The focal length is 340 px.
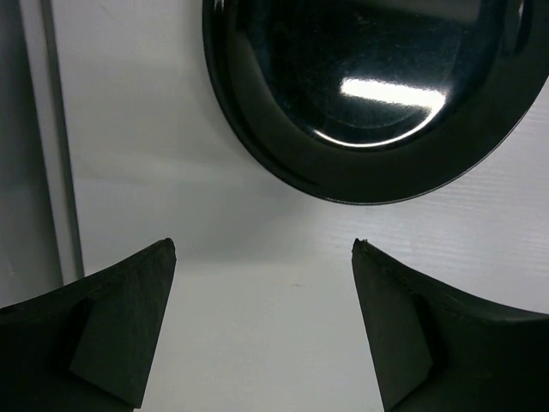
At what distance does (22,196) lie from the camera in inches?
6.87

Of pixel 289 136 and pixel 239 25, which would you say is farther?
pixel 289 136

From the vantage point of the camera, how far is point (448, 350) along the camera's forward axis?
6.7 cm

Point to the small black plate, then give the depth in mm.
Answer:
(360,86), 152 mm

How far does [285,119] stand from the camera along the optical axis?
0.496 ft

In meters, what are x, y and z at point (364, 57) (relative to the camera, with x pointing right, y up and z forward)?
(0.038, 0.065, 0.147)

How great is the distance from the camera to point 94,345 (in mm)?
85

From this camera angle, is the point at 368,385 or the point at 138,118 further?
the point at 368,385

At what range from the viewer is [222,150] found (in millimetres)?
169

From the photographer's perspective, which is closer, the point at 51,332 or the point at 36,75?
the point at 51,332

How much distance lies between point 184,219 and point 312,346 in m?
0.124

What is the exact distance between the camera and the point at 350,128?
0.158 metres

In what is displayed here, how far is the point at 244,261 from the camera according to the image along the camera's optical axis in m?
0.197

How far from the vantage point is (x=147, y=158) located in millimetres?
168

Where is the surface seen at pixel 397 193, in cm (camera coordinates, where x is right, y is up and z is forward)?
(5.9, 0.6, 16.6)

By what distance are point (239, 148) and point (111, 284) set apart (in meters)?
0.095

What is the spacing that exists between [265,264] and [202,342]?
74 millimetres

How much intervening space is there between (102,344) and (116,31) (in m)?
0.128
